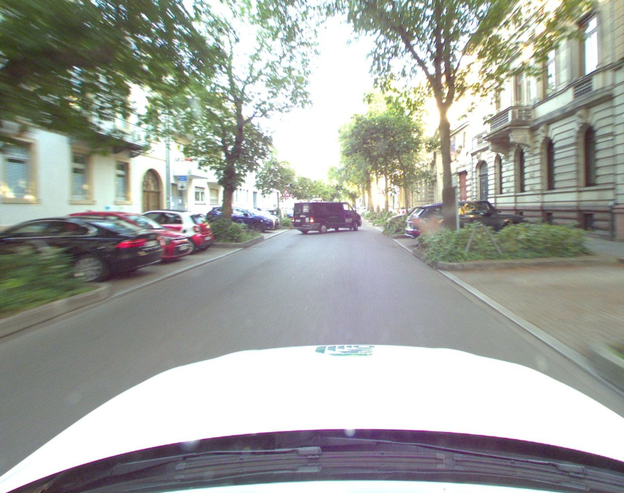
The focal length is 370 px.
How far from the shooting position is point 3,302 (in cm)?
535

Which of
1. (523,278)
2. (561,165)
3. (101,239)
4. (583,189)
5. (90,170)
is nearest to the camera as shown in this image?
(523,278)

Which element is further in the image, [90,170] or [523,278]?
[90,170]

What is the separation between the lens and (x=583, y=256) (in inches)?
334

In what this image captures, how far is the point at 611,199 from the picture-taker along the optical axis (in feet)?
37.0

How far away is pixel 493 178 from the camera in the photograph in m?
20.5

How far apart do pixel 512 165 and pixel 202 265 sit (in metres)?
16.0

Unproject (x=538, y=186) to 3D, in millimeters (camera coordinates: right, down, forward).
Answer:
(10282, -2686, 15636)

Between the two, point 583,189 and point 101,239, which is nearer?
point 101,239

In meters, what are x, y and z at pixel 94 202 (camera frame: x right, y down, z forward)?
(-9.40, -1.96, 16.64)

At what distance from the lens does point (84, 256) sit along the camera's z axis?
8.31 meters

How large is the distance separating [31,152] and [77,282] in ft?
7.45

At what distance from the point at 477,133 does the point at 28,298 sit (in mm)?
23973

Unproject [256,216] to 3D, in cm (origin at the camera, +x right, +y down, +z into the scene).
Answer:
(-340, -197, 2333)

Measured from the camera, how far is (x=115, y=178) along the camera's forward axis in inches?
712

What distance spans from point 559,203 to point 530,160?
9.87 feet

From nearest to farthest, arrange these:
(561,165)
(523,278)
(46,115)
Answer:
(46,115) < (523,278) < (561,165)

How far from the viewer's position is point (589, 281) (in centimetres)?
670

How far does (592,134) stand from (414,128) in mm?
8035

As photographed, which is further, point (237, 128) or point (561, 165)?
point (237, 128)

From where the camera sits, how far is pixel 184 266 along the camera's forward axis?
1068cm

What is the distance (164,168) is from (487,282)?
2068 centimetres

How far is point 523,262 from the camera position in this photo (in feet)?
27.6
